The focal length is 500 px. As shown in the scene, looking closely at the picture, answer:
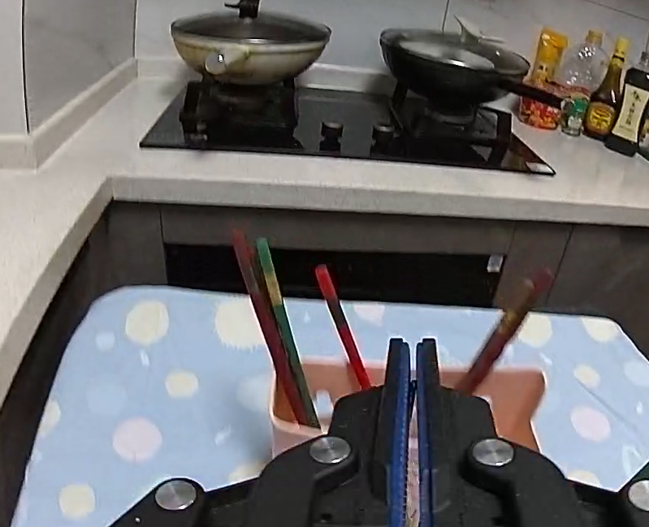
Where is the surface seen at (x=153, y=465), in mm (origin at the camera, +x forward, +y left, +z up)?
(387, 151, -172)

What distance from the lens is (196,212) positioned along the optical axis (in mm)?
758

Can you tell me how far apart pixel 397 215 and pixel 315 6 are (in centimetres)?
65.9

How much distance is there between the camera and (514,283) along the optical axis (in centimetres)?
89.0

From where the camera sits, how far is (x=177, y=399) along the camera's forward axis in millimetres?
455

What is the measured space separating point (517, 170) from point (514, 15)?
0.572 metres

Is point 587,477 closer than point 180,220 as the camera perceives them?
Yes

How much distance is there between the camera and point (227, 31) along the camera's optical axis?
823 mm

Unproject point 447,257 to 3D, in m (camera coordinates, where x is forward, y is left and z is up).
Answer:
(0.844, -0.210, 0.009)

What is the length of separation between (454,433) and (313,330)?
0.448 m

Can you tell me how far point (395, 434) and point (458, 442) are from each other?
1.2cm

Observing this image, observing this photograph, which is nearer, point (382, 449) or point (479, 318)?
point (382, 449)

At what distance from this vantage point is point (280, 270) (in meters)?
0.832

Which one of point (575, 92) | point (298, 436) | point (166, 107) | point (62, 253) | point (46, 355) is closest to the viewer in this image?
point (298, 436)

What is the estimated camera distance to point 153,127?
850mm

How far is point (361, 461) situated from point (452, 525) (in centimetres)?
2.2

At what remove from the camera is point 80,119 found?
0.843 meters

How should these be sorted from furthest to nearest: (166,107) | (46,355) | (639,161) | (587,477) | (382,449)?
(639,161) > (166,107) > (46,355) > (587,477) > (382,449)

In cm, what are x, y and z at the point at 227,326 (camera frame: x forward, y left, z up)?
(53.4, 10.7, -6.8)

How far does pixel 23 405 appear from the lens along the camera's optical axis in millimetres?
434

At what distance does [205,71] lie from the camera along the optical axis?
0.854 meters

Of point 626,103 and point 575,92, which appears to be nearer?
point 626,103

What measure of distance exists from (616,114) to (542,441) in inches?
38.28
